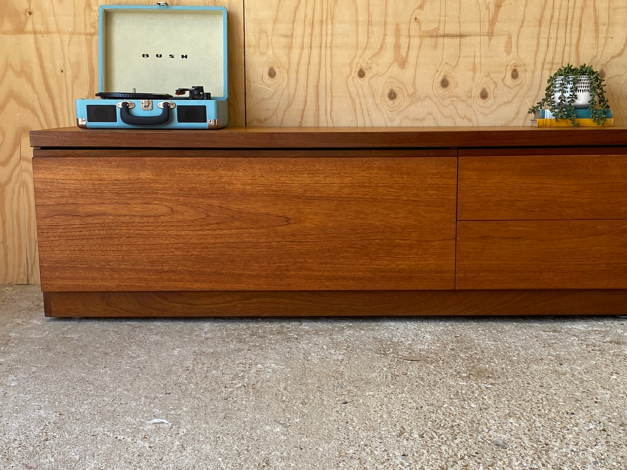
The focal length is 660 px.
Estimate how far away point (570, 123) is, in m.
2.283
